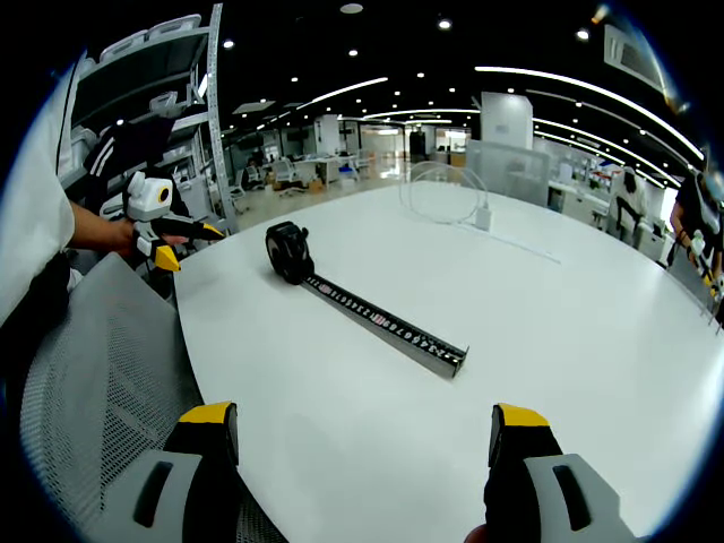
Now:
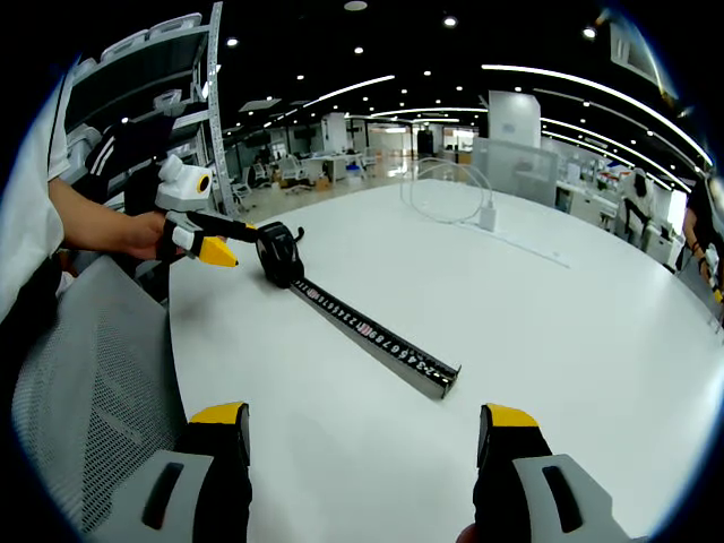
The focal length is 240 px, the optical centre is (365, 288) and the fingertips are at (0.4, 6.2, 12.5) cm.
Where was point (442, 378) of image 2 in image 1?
[452, 359]
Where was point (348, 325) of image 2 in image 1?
[362, 316]
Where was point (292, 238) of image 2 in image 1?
[302, 236]
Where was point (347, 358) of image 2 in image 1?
[360, 346]
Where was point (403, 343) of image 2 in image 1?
[415, 330]
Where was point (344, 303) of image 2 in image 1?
[356, 296]
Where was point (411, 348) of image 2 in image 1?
[422, 334]
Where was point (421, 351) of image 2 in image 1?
[432, 336]
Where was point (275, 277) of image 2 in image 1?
[286, 274]
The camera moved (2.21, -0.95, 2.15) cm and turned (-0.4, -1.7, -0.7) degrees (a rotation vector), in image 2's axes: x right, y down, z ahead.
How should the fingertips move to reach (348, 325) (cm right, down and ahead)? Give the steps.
In image 1: (362, 316)
Lens distortion: small
Corrected for the turn = (362, 316) rotated by (0.4, 1.7, 0.7) degrees = (369, 314)
Disparity in x = 369 - 348 = 21 px
Pixels from centre = 369 - 365 = 4 px
Depth = (focal length * move right - pixels from centre * move ahead) / disparity = (240 * 2.21 - 4 * 2.15) / 21 = (530.4 - 8.6) / 21 = 521.8 / 21 = 24.8 cm
Right of the camera = (x - centre x) * depth / focal length = (348 - 365) * 24.8 / 240 = -1.8 cm
Down from the camera = (y - centre y) * depth / focal length = (325 - 288) * 24.8 / 240 = 3.8 cm
From the fingertips = (right, down, depth) - fingertips = (-1.8, 3.8, 24.8) - (0.4, 6.2, 12.5) = (-2.2, -2.4, 12.3) cm
Would the fingertips close on that exact spot? no
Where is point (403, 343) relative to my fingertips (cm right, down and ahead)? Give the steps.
In image 1: (415, 330)
Lens distortion: small
Corrected for the turn = (415, 330) rotated by (0.4, 1.7, 0.7) degrees = (422, 329)
Disparity in x = 422 - 403 = 19 px
Pixels from centre = 422 - 365 = 57 px
Depth = (focal length * move right - pixels from centre * move ahead) / disparity = (240 * 2.21 - 57 * 2.15) / 19 = (530.4 - 122.55) / 19 = 407.85 / 19 = 21.5 cm
Right of the camera ≈ 3.5 cm
Down from the camera ≈ 5.1 cm
From the fingertips = (right, down, depth) - fingertips = (3.5, 5.1, 21.5) - (0.4, 6.2, 12.5) = (3.1, -1.1, 9.0) cm
Would the fingertips close on that exact spot? no
